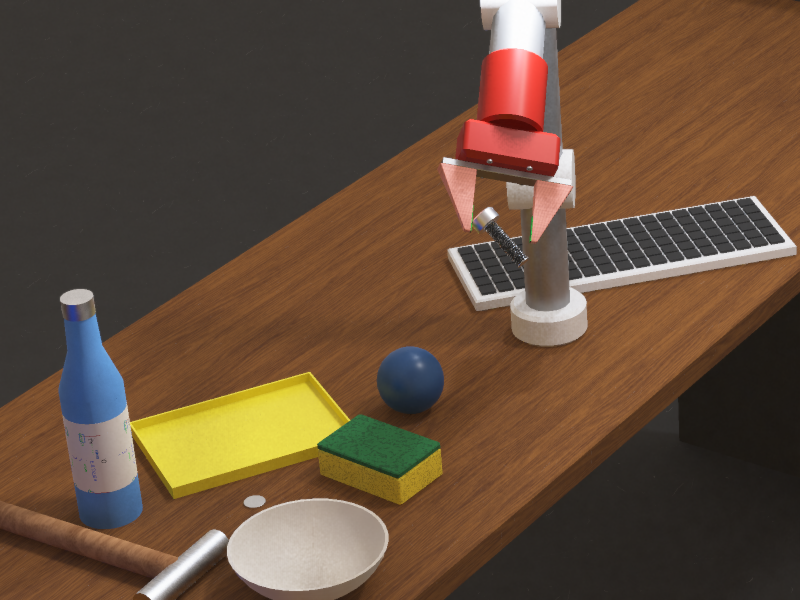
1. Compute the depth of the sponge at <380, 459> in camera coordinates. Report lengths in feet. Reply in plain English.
It's 7.5 feet away.
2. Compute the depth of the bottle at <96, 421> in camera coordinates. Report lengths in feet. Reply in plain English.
It's 7.3 feet away.
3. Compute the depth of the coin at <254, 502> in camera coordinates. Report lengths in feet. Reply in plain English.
It's 7.5 feet away.
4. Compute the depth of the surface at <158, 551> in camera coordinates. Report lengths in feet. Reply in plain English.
It's 7.2 feet away.
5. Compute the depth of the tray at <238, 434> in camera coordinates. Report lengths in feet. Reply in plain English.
It's 7.9 feet away.
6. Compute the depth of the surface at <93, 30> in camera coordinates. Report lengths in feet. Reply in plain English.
It's 17.9 feet away.
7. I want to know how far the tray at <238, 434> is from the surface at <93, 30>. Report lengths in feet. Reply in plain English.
The distance is about 10.4 feet.
